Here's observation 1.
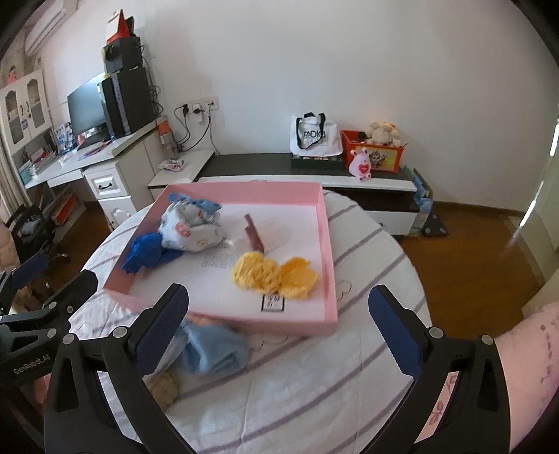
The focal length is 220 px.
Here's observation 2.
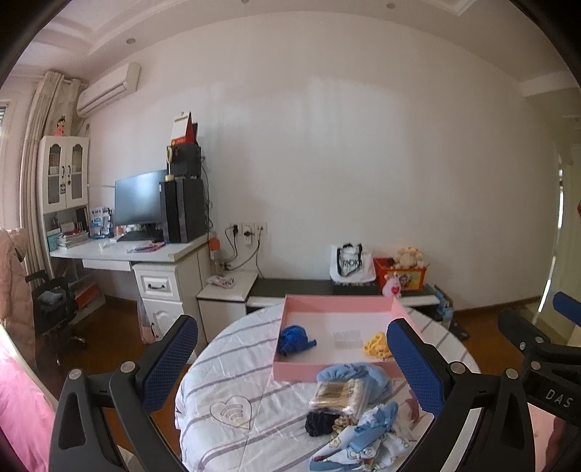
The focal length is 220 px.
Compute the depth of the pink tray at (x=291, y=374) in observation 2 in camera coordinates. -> 35.6 centimetres
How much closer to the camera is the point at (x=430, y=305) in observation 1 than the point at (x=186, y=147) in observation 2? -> 44.6 centimetres
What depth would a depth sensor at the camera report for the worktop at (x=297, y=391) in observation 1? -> 16.6 centimetres
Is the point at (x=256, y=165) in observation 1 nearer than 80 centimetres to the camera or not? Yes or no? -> no
